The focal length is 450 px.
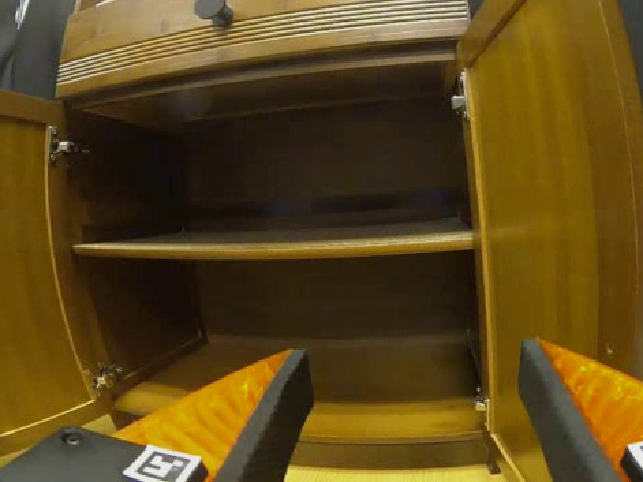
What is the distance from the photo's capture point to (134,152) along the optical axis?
703 mm

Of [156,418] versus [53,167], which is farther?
[53,167]

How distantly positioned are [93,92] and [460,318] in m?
0.745

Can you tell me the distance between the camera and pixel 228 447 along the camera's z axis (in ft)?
0.319

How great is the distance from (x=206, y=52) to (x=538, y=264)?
1.431 ft

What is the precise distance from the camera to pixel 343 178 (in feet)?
2.563

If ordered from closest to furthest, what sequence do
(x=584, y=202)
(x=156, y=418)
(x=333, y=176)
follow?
(x=156, y=418), (x=584, y=202), (x=333, y=176)

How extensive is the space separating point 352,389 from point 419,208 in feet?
1.222

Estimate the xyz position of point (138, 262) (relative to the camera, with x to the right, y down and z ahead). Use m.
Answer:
(-0.322, 0.055, 0.724)

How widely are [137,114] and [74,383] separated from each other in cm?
47.0

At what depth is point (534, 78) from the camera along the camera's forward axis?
0.769ft

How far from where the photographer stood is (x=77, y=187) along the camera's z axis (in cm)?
57.0

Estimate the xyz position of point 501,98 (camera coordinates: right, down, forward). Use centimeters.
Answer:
(14.2, -12.6, 30.8)

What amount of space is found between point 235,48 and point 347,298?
0.556 m

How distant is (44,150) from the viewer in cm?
50.5

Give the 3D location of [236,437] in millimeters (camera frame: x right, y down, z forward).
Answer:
(-24, 58, 102)

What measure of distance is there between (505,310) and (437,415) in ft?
0.902

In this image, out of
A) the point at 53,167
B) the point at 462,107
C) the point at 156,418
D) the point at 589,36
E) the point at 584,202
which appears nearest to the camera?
the point at 156,418

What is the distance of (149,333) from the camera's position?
2.414 feet

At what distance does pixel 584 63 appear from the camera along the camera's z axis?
16.2 centimetres

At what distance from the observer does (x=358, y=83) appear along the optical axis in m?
0.516

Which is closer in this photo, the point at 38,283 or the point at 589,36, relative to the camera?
the point at 589,36

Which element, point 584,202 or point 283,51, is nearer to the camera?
point 584,202
